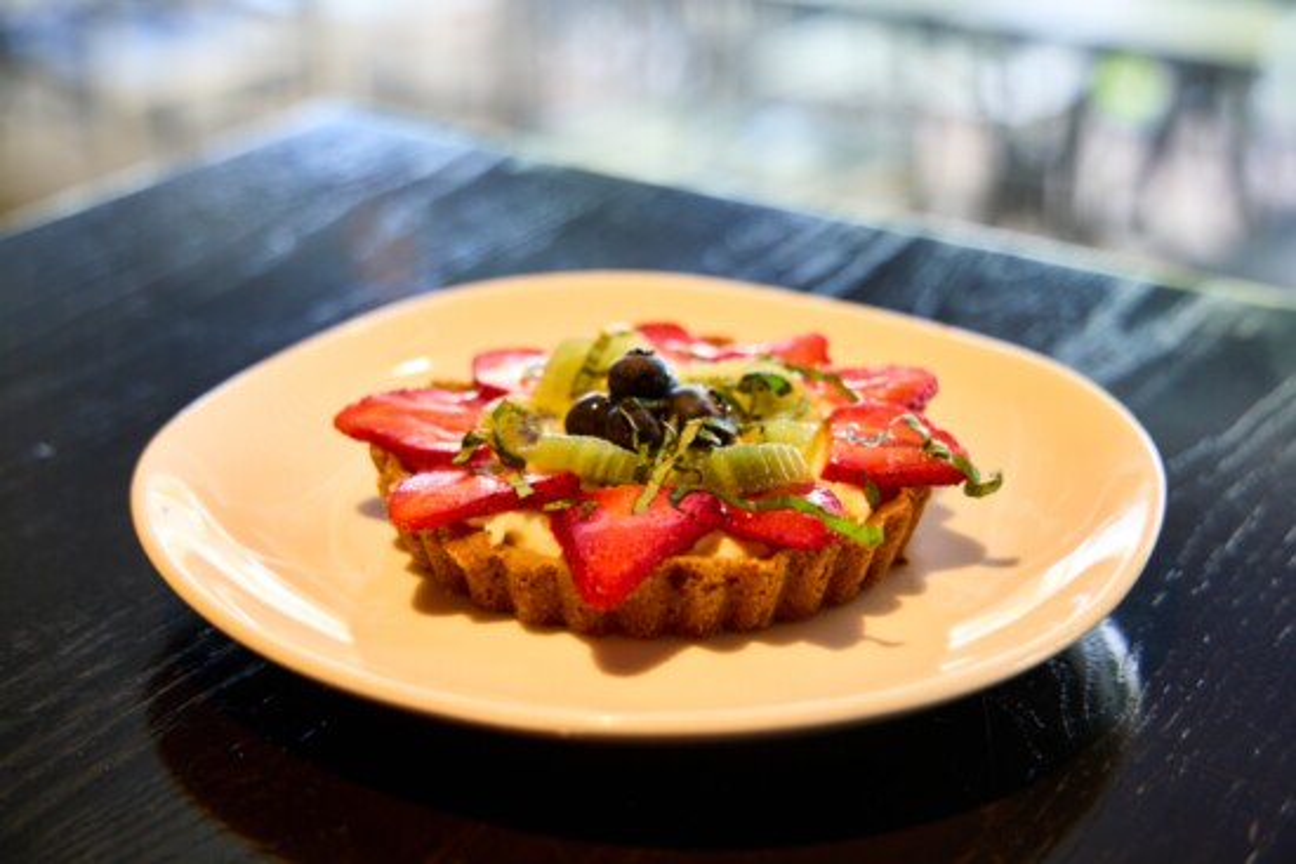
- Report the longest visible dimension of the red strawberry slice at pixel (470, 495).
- About 3.8 cm.
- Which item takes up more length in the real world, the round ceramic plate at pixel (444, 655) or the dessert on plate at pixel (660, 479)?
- The round ceramic plate.
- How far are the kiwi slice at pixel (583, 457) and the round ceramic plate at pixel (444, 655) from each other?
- About 4.8 cm.
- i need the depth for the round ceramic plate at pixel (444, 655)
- About 44.0 cm.
